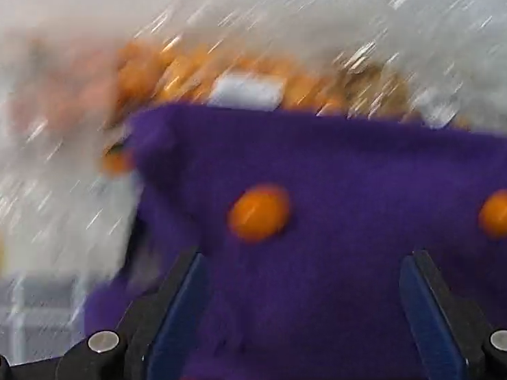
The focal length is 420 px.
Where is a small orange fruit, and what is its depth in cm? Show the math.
Position in the image: (260, 215)
Opposite edges: (242, 194), (280, 232)
Size in the image = √((280 - 242)² + (232 - 194)²) = 54 px
True size ≈ 3.4 cm
Distance from the camera = focal length × true size / size in the image = 420 × 3.4 / 54 = 26.4 cm
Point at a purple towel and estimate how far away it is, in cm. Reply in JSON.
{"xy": [305, 311], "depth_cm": 24.1}
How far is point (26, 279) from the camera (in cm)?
21.4
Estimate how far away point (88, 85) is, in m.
0.30
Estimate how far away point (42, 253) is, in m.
0.23
